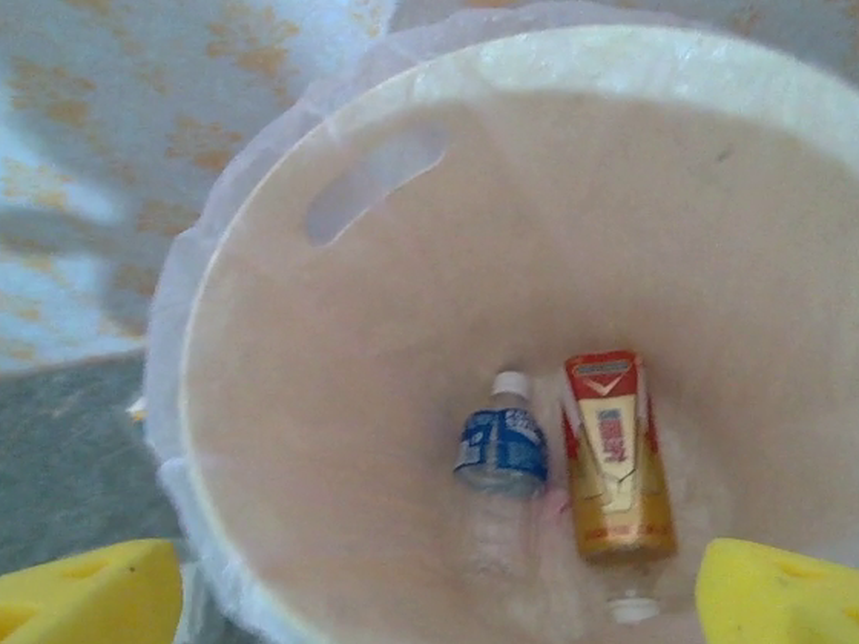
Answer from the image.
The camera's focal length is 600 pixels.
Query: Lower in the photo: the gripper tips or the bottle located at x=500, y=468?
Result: The gripper tips are lower in the photo.
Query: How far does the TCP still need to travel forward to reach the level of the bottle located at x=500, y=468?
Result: 10.5 in ahead.
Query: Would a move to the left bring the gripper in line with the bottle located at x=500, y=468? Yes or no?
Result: No
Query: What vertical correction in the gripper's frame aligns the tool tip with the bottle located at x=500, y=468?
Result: The gripper should go 7.4 in down.
